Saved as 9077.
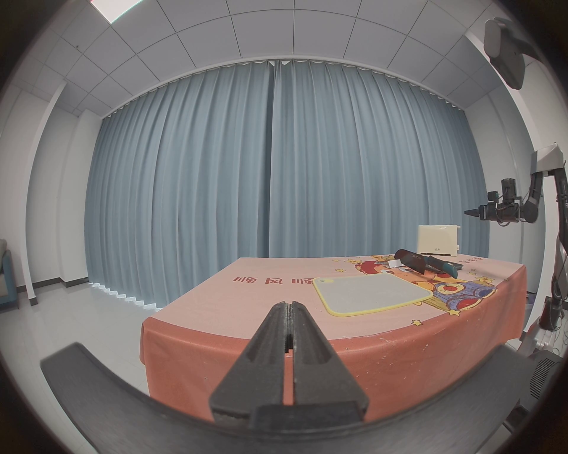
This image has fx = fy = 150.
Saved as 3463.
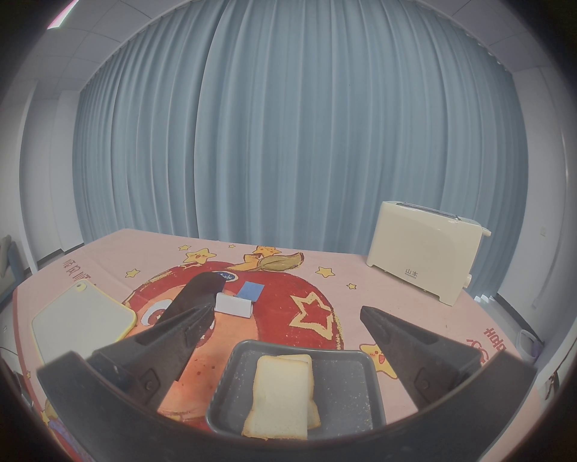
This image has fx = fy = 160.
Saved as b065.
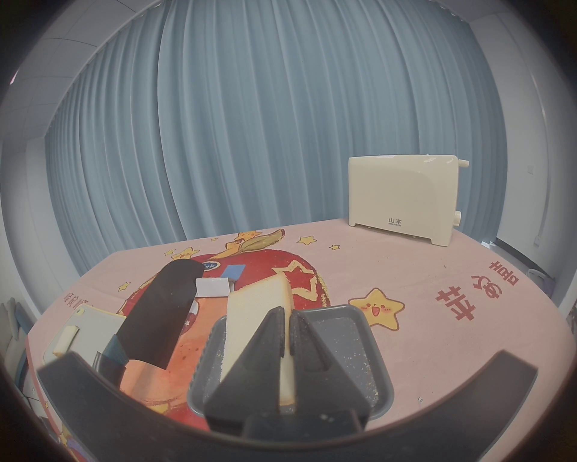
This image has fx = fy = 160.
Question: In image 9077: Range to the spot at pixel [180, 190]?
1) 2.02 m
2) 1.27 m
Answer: 2

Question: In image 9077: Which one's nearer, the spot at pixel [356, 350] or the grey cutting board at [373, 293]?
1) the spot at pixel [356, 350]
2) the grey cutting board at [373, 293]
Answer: 1

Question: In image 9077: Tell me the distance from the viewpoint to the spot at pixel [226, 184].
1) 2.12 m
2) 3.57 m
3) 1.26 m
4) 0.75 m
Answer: 3

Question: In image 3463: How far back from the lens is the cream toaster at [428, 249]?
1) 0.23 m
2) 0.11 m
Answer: 1

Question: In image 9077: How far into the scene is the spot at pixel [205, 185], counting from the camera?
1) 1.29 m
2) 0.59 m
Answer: 1

